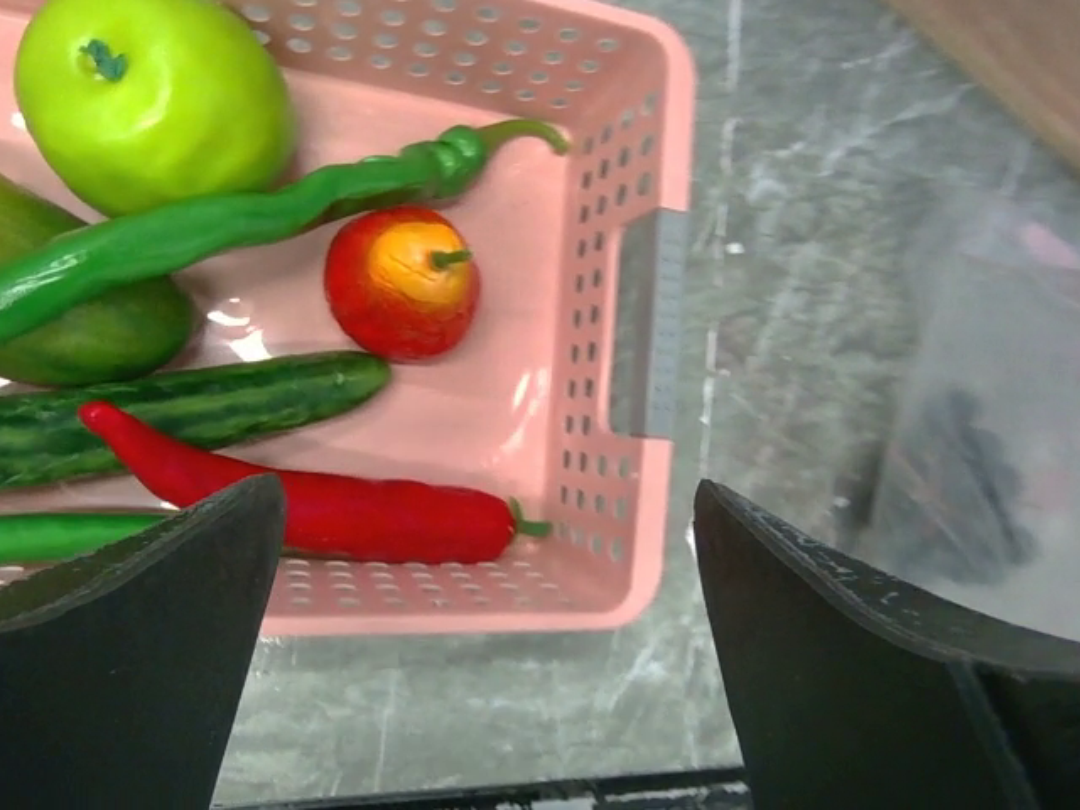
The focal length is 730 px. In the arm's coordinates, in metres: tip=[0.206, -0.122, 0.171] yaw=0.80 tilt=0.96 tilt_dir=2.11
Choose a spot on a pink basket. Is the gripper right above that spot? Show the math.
Pink basket: pixel (532, 421)
Spot straight below the gripper: (369, 459)
Error right in the picture: about 0.071 m
Error up in the picture: about 0.017 m
Picture right, in the arm's axes = (cos(yaw), sin(yaw)) = (cos(0.80), sin(0.80)) = (0.697, 0.717)
Picture up, in the arm's axes = (-sin(yaw), cos(yaw)) = (-0.717, 0.697)
Move = error right * picture right + error up * picture up = 0.071 * (0.697, 0.717) + 0.017 * (-0.717, 0.697) = (0.037, 0.063) m
New position = tip + move = (0.206, -0.122) + (0.037, 0.063) = (0.243, -0.059) m
Distance to move = sqrt(0.037^2 + 0.063^2) = 0.073 m
Lined up (within 0.02 m)? 0.073 >= 0.02, so no
